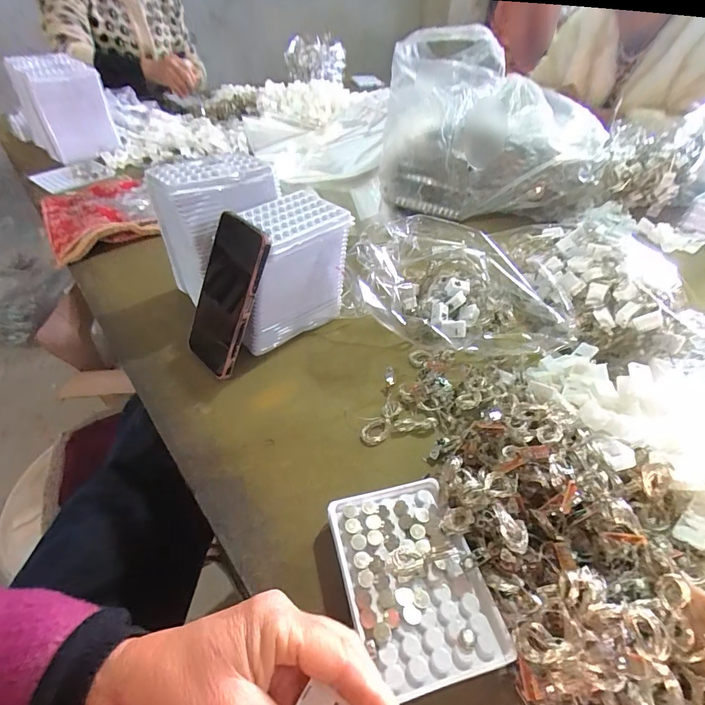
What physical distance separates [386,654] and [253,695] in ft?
0.326

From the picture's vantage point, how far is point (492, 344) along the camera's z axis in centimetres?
45.2

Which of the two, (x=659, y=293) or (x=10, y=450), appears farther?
(x=10, y=450)

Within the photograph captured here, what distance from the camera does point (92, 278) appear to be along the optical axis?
543 millimetres

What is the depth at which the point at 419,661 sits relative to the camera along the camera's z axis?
25.5 centimetres

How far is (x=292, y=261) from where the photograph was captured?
0.431 meters

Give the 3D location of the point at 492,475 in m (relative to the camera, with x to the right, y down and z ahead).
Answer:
(0.112, 0.098, 0.321)

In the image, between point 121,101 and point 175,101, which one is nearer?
point 121,101

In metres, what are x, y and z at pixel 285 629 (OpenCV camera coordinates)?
(-0.034, 0.142, 0.206)

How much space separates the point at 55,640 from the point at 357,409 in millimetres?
282

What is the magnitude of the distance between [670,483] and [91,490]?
22.39 inches

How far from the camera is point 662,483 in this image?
12.07 inches

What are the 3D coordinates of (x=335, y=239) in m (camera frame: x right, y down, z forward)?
(-0.019, -0.127, 0.451)

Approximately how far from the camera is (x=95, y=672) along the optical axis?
7.82 inches

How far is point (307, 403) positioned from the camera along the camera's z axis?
0.431 metres

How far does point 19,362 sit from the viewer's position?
1.372 meters

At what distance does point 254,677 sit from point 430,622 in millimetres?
124

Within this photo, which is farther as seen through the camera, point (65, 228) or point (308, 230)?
point (65, 228)

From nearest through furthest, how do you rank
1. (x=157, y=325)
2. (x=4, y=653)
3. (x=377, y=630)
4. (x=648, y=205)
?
(x=4, y=653) → (x=377, y=630) → (x=157, y=325) → (x=648, y=205)

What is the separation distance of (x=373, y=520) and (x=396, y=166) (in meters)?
0.607

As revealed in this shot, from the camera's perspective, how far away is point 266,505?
34.7 centimetres

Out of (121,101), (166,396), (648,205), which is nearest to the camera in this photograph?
(166,396)

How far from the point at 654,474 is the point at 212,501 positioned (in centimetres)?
35.7
